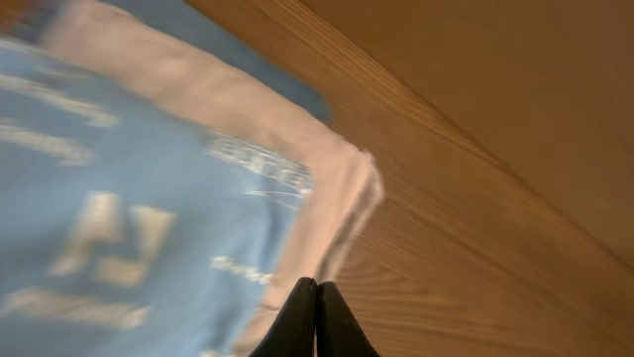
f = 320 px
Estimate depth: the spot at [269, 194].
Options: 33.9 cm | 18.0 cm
33.9 cm
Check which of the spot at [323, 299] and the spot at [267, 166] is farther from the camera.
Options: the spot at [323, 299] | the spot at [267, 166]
the spot at [267, 166]
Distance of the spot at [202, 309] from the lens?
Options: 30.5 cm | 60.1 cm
30.5 cm
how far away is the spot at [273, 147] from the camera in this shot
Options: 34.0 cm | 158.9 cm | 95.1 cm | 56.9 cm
34.0 cm
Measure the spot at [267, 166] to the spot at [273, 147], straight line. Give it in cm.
2.1 cm
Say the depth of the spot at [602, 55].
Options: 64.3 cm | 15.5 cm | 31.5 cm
31.5 cm
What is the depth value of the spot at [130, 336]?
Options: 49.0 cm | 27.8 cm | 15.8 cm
27.8 cm
